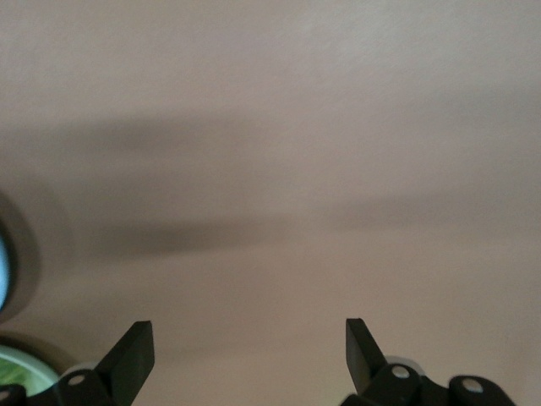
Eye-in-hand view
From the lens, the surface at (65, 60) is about 26.9 centimeters away.
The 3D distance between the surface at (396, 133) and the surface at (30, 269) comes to 39.1 centimeters.
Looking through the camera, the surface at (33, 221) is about 31.6 centimeters away.
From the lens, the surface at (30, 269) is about 33.3 centimeters away.
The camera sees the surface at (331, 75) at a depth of 28.5 centimeters.
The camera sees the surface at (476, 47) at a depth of 28.4 centimeters.
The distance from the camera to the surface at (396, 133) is 30.6 centimeters.
